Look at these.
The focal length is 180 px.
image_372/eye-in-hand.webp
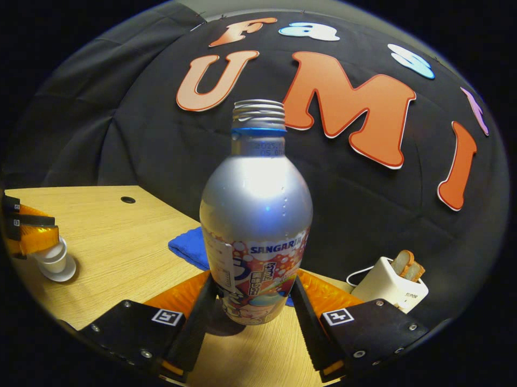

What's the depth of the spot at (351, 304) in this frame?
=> 7.5 centimetres
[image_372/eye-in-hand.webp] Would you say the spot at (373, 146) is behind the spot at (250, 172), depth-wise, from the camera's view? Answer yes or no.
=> Yes
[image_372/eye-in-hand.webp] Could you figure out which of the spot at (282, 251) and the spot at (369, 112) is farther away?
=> The spot at (369, 112)
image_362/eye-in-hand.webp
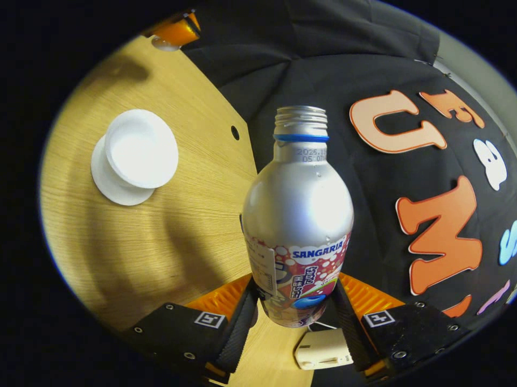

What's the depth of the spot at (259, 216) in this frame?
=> 8.1 centimetres
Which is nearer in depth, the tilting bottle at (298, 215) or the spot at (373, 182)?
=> The tilting bottle at (298, 215)
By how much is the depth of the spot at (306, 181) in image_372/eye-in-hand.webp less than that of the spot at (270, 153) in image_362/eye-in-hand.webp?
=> 17.0 centimetres
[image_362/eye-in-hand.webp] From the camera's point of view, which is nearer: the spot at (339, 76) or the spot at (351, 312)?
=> The spot at (351, 312)
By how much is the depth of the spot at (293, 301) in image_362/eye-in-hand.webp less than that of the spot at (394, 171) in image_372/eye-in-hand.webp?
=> 22.9 centimetres
